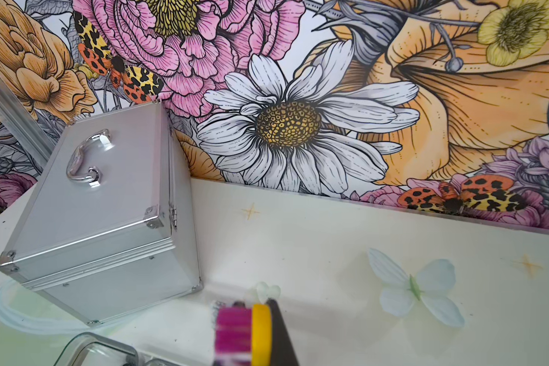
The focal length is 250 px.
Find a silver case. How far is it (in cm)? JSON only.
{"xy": [109, 212], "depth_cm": 26.5}
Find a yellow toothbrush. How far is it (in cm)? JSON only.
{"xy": [261, 338], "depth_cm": 7.1}
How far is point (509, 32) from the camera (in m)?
0.240
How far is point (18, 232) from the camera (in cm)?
26.3
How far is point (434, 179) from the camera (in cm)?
37.3
